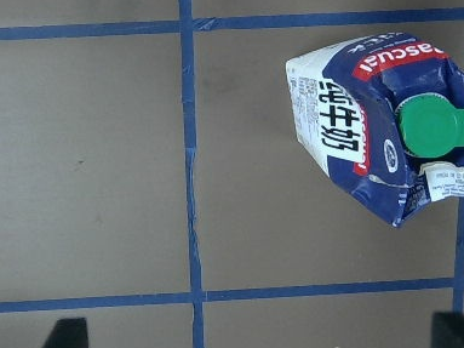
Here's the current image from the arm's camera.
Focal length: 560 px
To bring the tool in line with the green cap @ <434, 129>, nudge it right.
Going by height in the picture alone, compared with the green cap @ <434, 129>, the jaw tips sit lower.
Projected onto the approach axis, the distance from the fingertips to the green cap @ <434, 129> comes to 0.125 meters.
